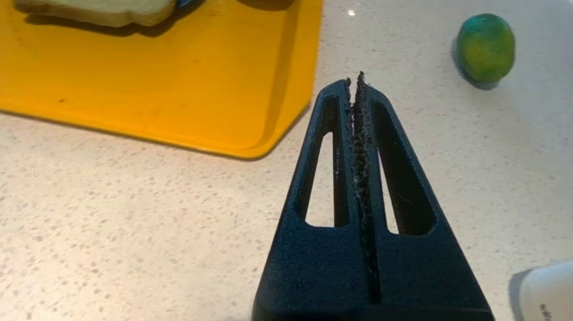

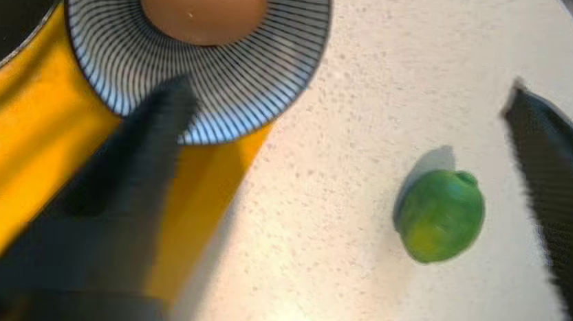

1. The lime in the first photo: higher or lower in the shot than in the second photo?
higher
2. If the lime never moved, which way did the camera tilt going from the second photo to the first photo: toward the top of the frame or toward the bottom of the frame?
toward the bottom of the frame
